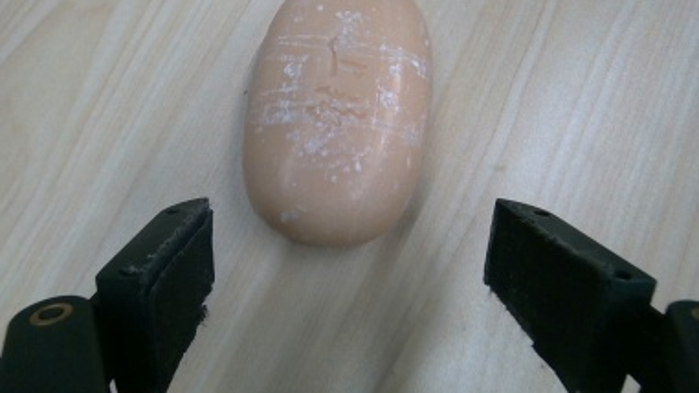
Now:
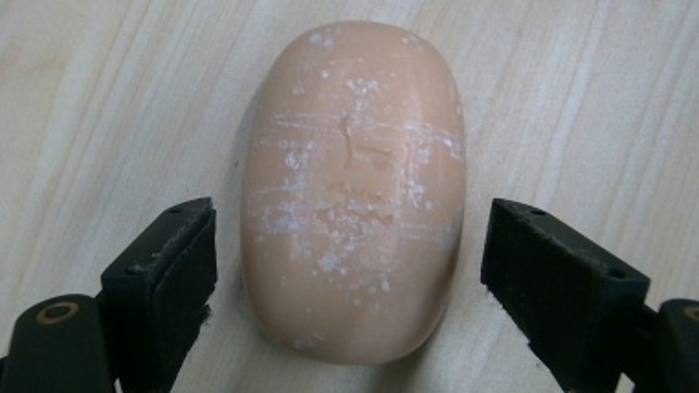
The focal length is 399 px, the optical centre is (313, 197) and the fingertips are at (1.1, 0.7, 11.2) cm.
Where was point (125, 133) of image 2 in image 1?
[156, 64]
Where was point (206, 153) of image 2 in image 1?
[221, 83]
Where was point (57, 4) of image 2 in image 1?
out of view
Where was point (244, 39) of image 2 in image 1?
out of view
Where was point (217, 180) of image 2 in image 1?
[228, 105]
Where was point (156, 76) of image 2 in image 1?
[186, 20]
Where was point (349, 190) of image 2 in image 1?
[333, 92]
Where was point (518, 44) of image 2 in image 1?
[484, 13]
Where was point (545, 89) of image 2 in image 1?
[505, 50]
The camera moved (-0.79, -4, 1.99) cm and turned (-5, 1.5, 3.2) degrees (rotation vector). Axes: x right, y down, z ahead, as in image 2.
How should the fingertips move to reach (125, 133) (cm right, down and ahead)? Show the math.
In image 1: (156, 64)
Lens distortion: small
Corrected for the turn = (156, 64) rotated by (5, -1.5, -3.2) degrees = (130, 32)
Disparity in y = 32 - 133 = -101 px
Pixels from centre = 32 - 197 = -165 px
Depth = (focal length × move down - pixels from centre × move ahead) / disparity = (399 × (-4) - (-165) × 1.99) / (-101) = (-1596 - (-328.35)) / (-101) = -1267.65 / (-101) = 12.6 cm
Right of the camera = (x - centre x) × depth / focal length = (125 - 313) × 12.6 / 399 = -5.9 cm
Down from the camera = (y - centre y) × depth / focal length = (133 - 197) × 12.6 / 399 = -2.0 cm
From the fingertips = (right, down, depth) - fingertips = (-5.9, -2.0, 12.6) - (1.1, 0.7, 11.2) = (-7.0, -2.7, 1.4) cm
Between the fingers? no
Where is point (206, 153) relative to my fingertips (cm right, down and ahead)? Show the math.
In image 1: (221, 83)
Lens distortion: small
Corrected for the turn = (221, 83) rotated by (5, -1.5, -3.2) degrees = (200, 49)
Disparity in y = 49 - 153 = -104 px
Pixels from centre = 49 - 197 = -148 px
Depth = (focal length × move down - pixels from centre × move ahead) / disparity = (399 × (-4) - (-148) × 1.99) / (-104) = (-1596 - (-294.52)) / (-104) = -1301.48 / (-104) = 12.5 cm
Right of the camera = (x - centre x) × depth / focal length = (206 - 313) × 12.5 / 399 = -3.4 cm
Down from the camera = (y - centre y) × depth / focal length = (153 - 197) × 12.5 / 399 = -1.4 cm
From the fingertips = (right, down, depth) - fingertips = (-3.4, -1.4, 12.5) - (1.1, 0.7, 11.2) = (-4.5, -2.1, 1.3) cm
Between the fingers? no
